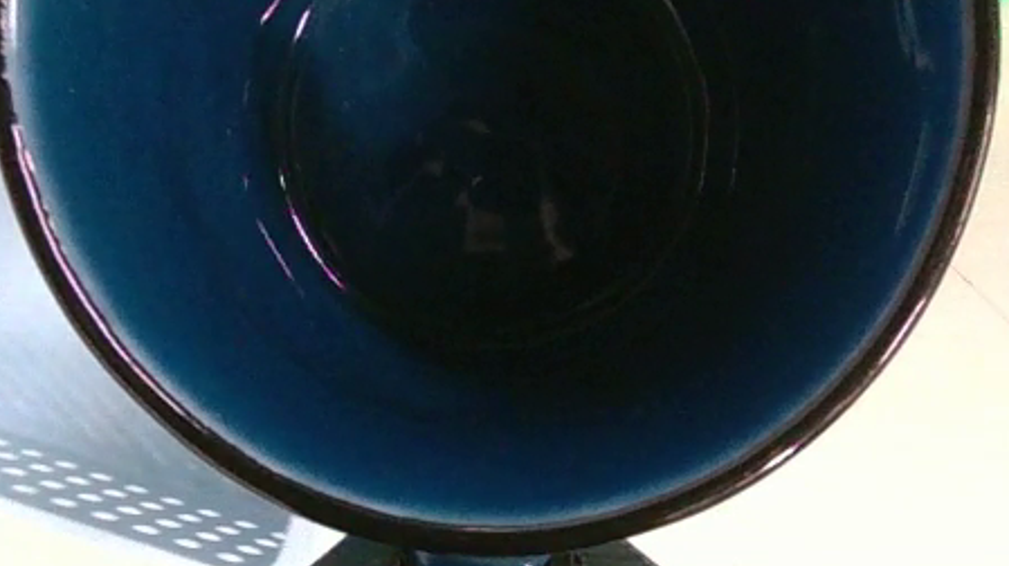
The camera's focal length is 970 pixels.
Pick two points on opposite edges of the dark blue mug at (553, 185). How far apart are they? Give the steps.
Real span ≈ 8.9 cm
Opposite edges: (10, 185), (974, 185)
Apparent span = 974 - 10 = 964 px
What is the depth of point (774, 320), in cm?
11.5
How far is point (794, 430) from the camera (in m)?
0.09
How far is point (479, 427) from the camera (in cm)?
12.7
